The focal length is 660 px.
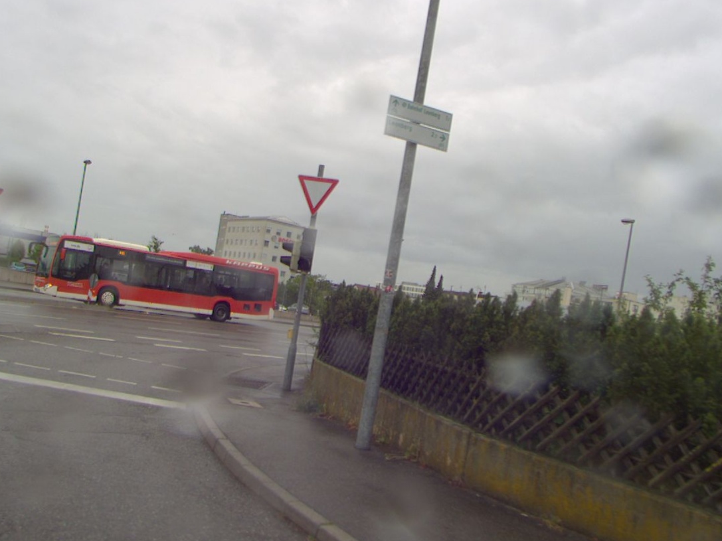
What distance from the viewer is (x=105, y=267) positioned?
102ft

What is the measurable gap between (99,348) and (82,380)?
5329 mm

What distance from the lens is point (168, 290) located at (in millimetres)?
31365

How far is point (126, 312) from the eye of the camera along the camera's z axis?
2869 cm

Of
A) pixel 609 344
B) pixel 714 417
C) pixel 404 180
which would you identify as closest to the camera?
pixel 714 417

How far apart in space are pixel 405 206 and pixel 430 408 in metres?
2.13

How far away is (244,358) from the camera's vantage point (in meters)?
18.9

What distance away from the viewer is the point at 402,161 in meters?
7.26

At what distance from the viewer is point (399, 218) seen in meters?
7.24

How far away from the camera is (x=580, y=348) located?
562 centimetres

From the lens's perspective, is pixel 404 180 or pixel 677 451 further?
pixel 404 180

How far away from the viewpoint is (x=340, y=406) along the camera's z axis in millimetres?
9233

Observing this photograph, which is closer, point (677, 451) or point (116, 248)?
point (677, 451)

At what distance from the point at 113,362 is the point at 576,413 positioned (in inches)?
381

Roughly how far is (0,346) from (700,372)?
11558mm

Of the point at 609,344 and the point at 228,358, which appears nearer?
the point at 609,344

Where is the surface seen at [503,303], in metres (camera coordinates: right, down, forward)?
(1.49, 0.34, 6.99)

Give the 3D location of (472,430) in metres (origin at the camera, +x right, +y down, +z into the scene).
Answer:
(1.03, 1.44, 6.14)

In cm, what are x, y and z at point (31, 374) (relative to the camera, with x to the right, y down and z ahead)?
(-488, 149, 937)

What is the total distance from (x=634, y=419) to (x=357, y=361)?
4.55 m

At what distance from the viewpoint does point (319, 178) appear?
12.8 metres

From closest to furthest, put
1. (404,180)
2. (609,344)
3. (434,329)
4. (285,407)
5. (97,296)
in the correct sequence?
(609,344) < (404,180) < (434,329) < (285,407) < (97,296)

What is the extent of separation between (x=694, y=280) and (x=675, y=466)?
6788 mm
